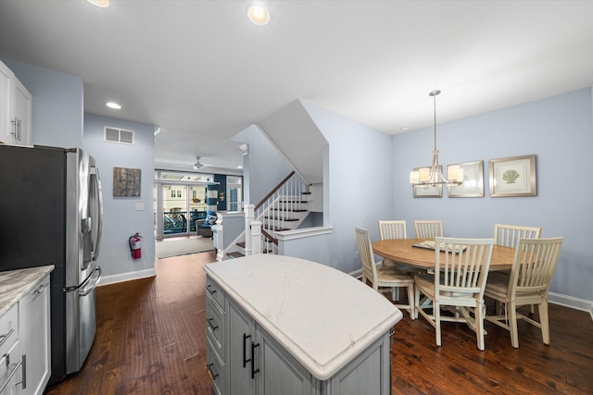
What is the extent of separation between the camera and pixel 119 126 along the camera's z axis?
3.55 m

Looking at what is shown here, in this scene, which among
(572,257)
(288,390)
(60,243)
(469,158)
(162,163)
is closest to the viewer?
(288,390)

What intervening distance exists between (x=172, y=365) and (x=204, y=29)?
8.85 feet

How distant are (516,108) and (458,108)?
2.45ft

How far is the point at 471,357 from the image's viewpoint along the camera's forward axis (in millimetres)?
1882

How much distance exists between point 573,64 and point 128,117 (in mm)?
5474

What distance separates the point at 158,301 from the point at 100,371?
4.03ft

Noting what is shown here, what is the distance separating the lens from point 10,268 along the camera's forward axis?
57.9 inches

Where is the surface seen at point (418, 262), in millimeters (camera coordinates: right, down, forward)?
(1164, 620, 2139)

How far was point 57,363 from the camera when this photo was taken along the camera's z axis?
1632 millimetres

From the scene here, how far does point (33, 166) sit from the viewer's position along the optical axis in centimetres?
156

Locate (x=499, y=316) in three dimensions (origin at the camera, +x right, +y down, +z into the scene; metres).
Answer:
(2.03, 1.19, 2.24)

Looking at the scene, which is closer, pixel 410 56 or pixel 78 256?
pixel 78 256

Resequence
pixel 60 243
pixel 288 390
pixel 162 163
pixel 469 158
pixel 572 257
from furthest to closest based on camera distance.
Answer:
1. pixel 162 163
2. pixel 469 158
3. pixel 572 257
4. pixel 60 243
5. pixel 288 390

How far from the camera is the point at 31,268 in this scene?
151 centimetres

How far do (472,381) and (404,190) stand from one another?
3.24 metres

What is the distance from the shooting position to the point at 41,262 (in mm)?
1564

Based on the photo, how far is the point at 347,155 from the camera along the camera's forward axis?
12.2 feet

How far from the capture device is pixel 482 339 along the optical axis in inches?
76.6

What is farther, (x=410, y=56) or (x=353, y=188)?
(x=353, y=188)

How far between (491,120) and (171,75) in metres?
4.36

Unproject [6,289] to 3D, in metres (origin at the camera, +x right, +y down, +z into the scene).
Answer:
(-1.57, 0.50, 1.21)

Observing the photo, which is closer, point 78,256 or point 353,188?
point 78,256
